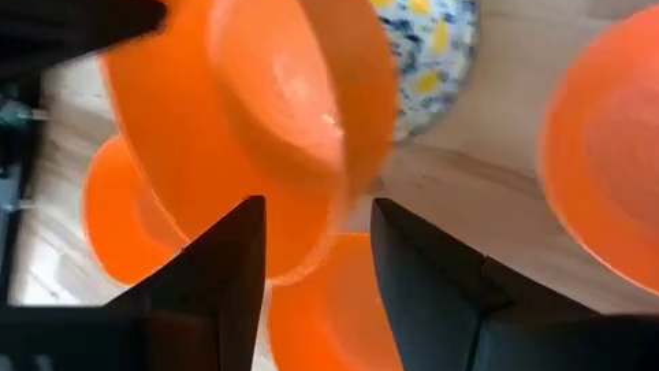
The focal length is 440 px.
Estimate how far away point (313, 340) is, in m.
0.292
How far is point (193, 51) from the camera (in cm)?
18.7
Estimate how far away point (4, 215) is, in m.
0.564
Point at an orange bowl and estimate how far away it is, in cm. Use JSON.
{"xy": [630, 140], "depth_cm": 21.3}
